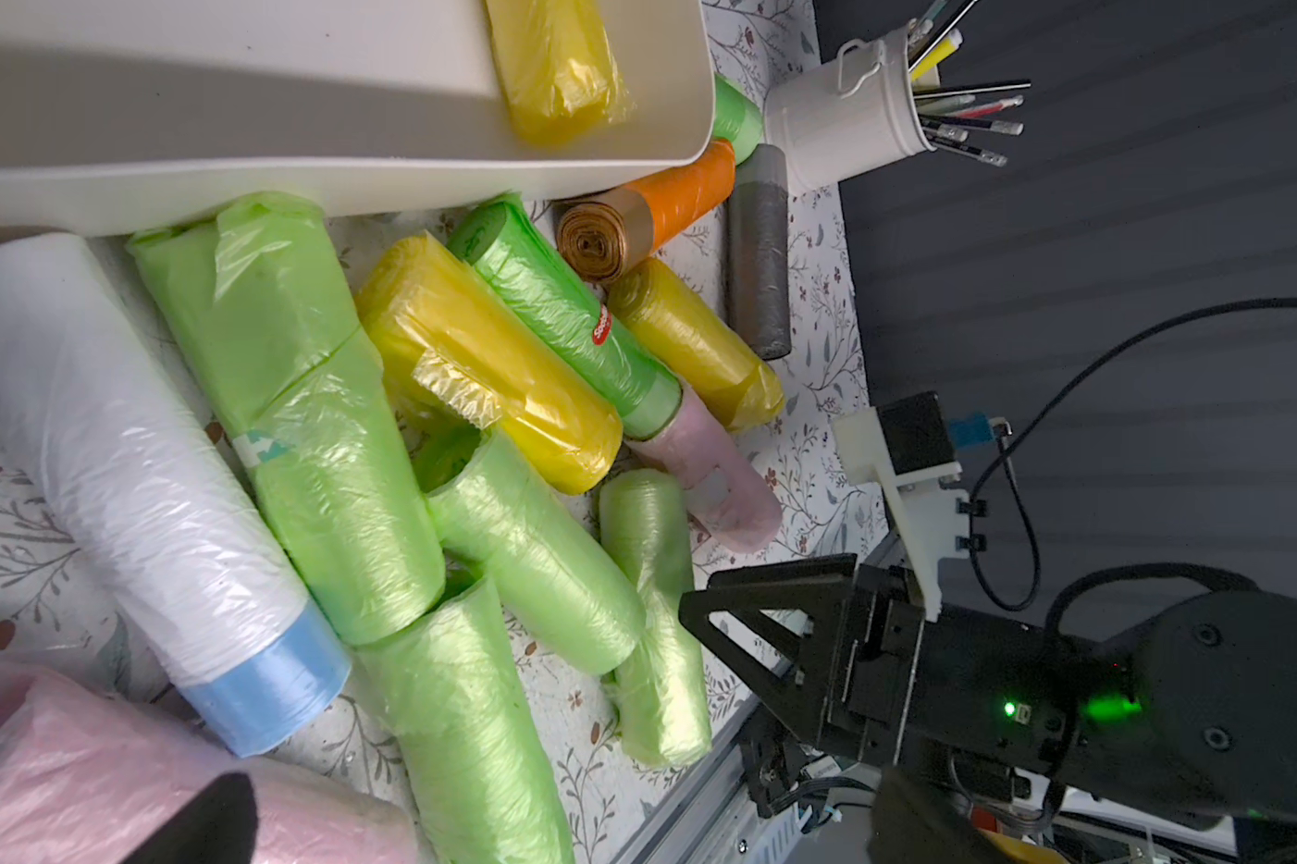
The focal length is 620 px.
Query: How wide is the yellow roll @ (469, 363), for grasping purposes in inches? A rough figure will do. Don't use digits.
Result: two inches
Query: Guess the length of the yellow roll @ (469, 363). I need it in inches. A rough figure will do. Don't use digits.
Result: five inches
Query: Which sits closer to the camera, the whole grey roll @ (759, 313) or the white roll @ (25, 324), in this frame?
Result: the white roll
